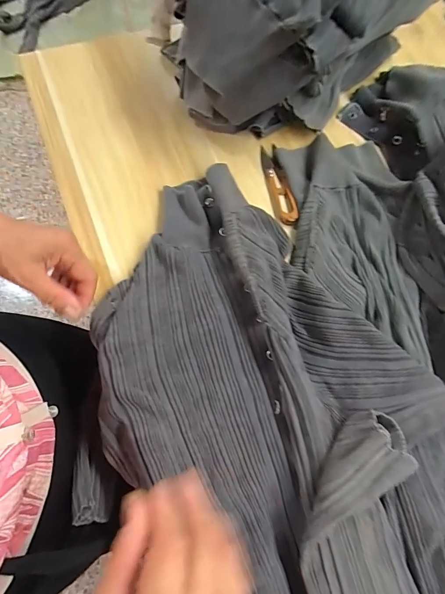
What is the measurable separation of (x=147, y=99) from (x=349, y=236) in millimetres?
342

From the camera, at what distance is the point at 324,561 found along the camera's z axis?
272 millimetres

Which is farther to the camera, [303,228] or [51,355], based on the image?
[51,355]

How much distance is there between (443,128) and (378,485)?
0.420 m

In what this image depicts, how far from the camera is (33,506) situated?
32.0 cm

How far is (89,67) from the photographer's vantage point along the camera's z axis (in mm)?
459

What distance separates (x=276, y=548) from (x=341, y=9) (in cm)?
50.3

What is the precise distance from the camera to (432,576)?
27.3 centimetres

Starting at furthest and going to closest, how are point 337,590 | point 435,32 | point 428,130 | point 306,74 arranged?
point 435,32 → point 428,130 → point 306,74 → point 337,590

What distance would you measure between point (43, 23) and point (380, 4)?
5.633ft

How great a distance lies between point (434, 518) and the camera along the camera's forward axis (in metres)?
0.276

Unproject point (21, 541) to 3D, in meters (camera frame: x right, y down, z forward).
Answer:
(-0.191, 0.232, 0.311)

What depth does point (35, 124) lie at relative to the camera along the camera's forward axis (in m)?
1.257

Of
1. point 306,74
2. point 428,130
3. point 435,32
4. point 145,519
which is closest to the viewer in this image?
point 145,519

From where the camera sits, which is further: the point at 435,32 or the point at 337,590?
the point at 435,32

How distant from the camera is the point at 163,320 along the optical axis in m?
0.341

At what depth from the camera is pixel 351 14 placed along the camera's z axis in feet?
1.069

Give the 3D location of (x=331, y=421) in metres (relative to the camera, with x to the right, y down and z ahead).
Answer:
(0.105, 0.120, 0.317)

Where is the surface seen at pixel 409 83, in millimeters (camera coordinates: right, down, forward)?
(252, -287, 441)

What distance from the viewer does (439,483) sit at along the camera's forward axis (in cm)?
29.1

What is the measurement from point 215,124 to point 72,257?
247 mm

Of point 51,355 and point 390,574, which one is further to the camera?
point 51,355

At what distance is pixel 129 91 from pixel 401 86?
37.7 centimetres
